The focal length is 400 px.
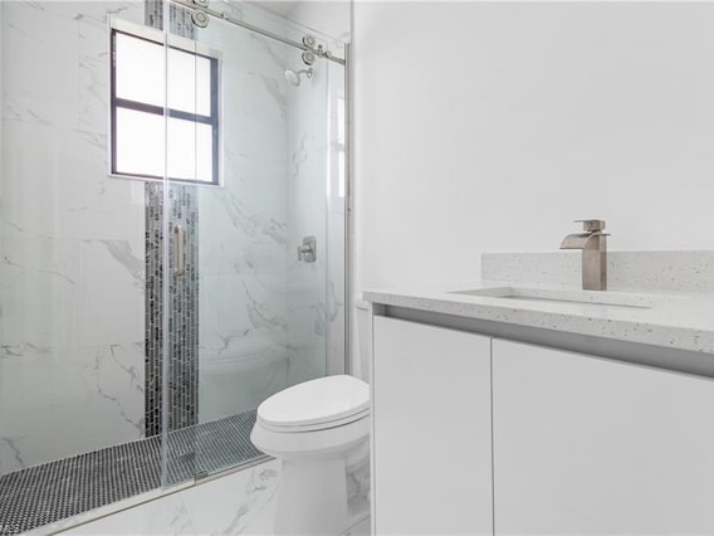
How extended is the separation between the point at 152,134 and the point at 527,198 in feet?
6.40

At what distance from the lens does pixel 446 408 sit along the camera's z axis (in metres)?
0.73

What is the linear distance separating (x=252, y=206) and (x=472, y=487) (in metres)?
1.45

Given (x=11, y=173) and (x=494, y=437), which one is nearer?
(x=494, y=437)

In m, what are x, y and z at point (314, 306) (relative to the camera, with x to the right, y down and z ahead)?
(-0.21, 0.19, 2.02)

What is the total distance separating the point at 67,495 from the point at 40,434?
1.44 ft

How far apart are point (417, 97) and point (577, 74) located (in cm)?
65

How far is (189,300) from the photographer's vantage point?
1.69m

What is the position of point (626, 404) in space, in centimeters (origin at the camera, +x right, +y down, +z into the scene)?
(34, 17, 49)

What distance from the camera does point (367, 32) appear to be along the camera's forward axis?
192cm

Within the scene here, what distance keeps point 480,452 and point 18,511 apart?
1.75 m

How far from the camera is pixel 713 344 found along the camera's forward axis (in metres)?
0.43

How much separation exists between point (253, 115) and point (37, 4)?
1124 mm

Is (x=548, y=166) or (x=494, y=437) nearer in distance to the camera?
(x=494, y=437)

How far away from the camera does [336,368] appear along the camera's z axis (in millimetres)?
2048

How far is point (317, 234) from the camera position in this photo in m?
1.99

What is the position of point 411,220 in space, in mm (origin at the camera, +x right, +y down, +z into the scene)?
(229, -197, 1646)

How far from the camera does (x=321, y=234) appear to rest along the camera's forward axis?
2000mm

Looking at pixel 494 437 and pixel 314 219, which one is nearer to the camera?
pixel 494 437

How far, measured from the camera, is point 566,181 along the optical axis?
112 cm

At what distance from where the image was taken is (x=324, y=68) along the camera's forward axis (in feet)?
6.57

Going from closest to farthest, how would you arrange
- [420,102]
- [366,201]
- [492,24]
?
1. [492,24]
2. [420,102]
3. [366,201]

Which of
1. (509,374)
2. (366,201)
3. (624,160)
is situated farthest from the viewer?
(366,201)
